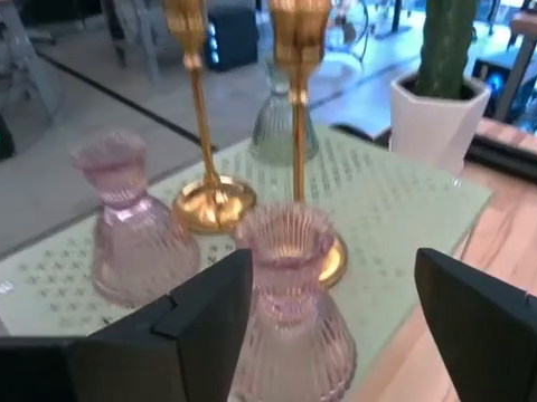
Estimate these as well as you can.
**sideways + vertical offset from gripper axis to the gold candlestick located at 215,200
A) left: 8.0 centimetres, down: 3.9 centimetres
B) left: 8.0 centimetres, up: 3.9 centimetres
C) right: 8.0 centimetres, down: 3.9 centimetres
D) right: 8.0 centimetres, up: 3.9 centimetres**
A)

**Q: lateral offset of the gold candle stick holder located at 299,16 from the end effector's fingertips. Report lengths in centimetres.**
Left: 1.2 centimetres

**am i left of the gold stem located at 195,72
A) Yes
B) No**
B)

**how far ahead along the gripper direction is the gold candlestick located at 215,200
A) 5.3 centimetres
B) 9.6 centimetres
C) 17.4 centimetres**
C)

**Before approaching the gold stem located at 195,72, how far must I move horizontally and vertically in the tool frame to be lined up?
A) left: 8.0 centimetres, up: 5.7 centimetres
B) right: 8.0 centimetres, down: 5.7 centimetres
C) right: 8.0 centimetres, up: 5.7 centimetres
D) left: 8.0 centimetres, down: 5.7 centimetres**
A)

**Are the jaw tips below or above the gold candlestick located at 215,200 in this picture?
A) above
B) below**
B)

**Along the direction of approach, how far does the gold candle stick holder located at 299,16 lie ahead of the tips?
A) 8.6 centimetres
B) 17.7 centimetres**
A)

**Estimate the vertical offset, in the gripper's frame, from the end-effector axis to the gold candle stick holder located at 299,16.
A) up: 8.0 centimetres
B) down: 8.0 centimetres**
A)

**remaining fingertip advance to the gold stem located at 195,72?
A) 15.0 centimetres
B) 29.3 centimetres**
A)

